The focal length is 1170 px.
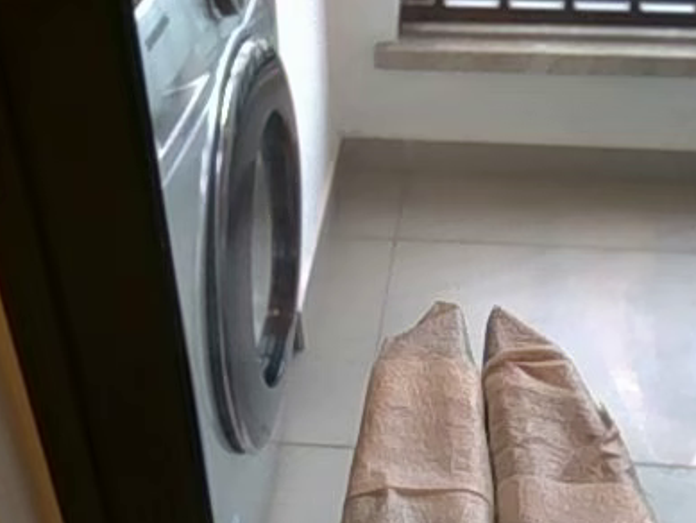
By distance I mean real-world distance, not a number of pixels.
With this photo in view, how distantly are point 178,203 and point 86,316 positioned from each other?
1.108 ft

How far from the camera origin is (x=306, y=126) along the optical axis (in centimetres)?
190.0

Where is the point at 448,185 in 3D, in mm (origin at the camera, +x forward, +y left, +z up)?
(2230, -189, 131)

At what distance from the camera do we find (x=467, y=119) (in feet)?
7.401

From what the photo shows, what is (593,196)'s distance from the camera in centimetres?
219.1

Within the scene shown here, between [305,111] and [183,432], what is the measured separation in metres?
1.133

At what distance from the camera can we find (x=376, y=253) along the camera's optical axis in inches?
82.19

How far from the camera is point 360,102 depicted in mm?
2266

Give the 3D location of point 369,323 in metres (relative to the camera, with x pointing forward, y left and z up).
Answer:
(1.942, -0.036, -0.112)

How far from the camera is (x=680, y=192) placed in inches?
86.08

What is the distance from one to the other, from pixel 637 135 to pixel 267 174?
98.4 cm

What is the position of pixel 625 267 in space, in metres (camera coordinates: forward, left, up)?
(2.029, -0.483, -0.020)

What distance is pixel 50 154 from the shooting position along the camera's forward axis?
0.713 meters

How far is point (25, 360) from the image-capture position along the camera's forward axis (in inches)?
31.18

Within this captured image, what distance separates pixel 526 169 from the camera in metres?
2.258
